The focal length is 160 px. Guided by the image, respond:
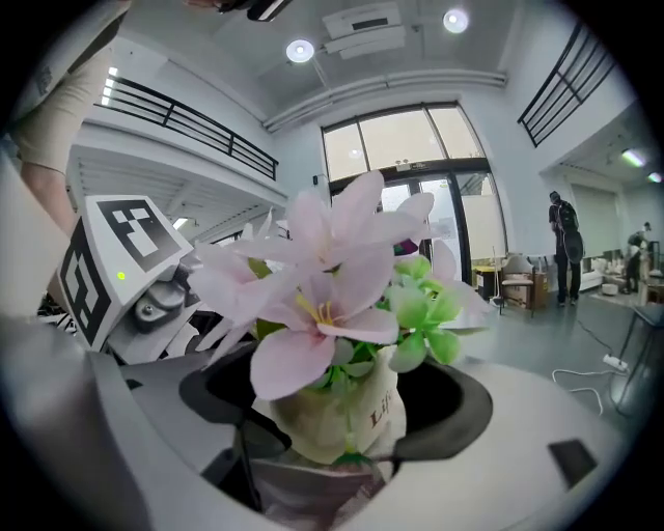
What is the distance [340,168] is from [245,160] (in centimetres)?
195.1

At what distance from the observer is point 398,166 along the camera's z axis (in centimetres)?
267.2

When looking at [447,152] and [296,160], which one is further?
[296,160]

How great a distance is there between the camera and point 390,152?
271.9 cm

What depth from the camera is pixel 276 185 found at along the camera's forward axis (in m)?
3.02

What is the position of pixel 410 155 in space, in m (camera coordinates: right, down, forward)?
(1.564, -2.202, 2.584)

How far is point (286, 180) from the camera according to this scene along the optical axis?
3.27 metres

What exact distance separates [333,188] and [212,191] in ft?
7.64

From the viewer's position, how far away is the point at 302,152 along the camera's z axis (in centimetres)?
311.5

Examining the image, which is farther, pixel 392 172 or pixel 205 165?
pixel 392 172

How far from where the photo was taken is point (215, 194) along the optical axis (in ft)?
7.57

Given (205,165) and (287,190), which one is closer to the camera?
(205,165)

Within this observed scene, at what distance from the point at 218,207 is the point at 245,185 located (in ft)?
4.20

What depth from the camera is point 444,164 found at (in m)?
2.34

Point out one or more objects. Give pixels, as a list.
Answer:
- cream pot [337, 415]

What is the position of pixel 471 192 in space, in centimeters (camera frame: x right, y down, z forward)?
(260.0, -135.0, 220.4)

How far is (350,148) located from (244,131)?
2.29 metres

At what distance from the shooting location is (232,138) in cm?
210.6
